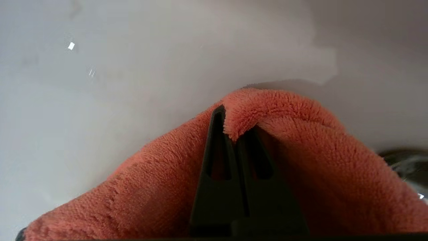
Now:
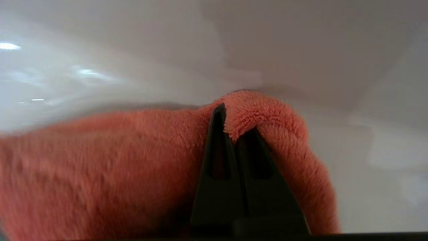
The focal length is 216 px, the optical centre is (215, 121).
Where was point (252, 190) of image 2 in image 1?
on the gripper
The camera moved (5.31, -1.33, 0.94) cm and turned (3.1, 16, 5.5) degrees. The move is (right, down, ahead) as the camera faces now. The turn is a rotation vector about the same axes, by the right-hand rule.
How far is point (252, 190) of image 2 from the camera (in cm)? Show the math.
In image 1: it moves with the camera, so can't triangulate
Depth ≈ 7.4 cm
